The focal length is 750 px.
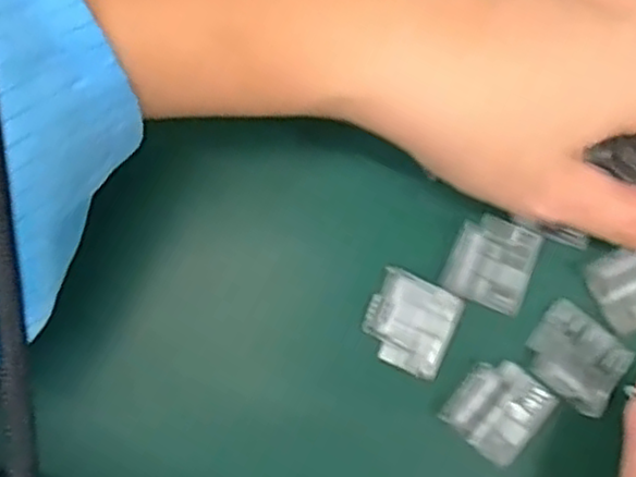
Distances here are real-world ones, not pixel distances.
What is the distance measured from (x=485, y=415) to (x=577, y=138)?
9.3 centimetres

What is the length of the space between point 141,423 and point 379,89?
5.84 inches

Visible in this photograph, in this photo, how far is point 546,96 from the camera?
0.632 ft

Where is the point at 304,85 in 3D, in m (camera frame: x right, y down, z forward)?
(-0.004, -0.040, 0.192)

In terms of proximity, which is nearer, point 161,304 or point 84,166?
point 84,166

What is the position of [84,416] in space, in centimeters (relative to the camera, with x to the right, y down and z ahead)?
(-7.9, 6.0, 25.6)

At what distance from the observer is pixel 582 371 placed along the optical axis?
0.786 feet

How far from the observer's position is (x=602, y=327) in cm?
24.3

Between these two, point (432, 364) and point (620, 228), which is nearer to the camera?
point (620, 228)

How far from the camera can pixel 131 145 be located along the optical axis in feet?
0.69

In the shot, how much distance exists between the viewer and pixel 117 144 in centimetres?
20.3

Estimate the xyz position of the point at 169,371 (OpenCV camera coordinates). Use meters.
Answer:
(-0.053, 0.047, 0.268)

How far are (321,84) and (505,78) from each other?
0.05m

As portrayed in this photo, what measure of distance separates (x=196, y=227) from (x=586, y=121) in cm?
13.2

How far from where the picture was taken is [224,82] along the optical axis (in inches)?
7.45

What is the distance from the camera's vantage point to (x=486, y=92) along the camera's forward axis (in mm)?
193

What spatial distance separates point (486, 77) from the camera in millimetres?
192

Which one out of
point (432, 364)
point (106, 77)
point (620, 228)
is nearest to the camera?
point (106, 77)

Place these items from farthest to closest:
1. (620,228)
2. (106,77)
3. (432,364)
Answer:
(432,364) > (620,228) > (106,77)

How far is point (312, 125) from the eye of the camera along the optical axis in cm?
24.9

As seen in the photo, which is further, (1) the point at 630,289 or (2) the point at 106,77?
(1) the point at 630,289

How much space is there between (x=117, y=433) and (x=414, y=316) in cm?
11.0

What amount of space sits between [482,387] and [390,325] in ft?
0.12
